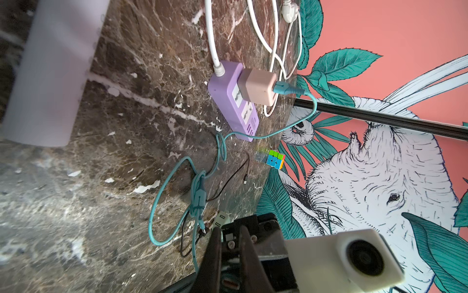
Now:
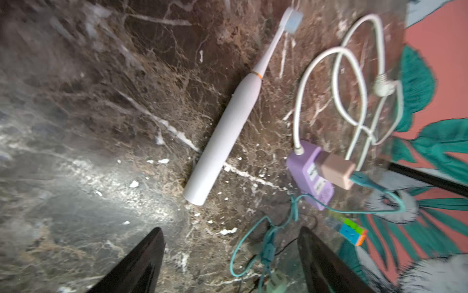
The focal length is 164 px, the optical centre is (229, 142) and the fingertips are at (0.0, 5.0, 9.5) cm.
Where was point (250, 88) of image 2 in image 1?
out of view
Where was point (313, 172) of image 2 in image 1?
[238, 96]
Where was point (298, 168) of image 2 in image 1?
[222, 93]
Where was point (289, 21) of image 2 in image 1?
out of view
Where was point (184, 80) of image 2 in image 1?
out of view
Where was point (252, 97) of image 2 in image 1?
out of view
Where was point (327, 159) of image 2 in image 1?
[251, 74]
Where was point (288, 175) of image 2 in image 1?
[213, 107]
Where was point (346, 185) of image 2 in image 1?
[270, 101]
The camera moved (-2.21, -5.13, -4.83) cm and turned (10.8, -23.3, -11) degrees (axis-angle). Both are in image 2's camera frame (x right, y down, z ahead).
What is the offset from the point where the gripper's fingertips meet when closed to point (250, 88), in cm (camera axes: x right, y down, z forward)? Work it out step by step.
Match in image 1: out of view, so can't triangulate
Estimated depth ≈ 16.2 cm
Right of the camera ≈ 2.1 cm
Down from the camera ≈ -5.0 cm
Offset = (right, down, depth) - fingertips = (2.1, -5.0, 16.2) - (0.0, 5.0, 9.5) = (2.1, -10.0, 6.7) cm
Between the fingers? no
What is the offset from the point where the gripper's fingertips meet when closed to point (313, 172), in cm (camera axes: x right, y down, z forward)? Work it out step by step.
Match in image 1: (238, 96)
Lens distortion: small, but non-square pixels can throw off triangulation
Estimated depth ≈ 26.5 cm
Right of the camera ≈ 13.5 cm
Down from the camera ≈ 4.5 cm
Offset = (right, down, depth) - fingertips = (13.5, 4.5, 26.5) - (0.0, 5.0, 9.5) = (13.5, -0.5, 17.0) cm
Between the fingers? no
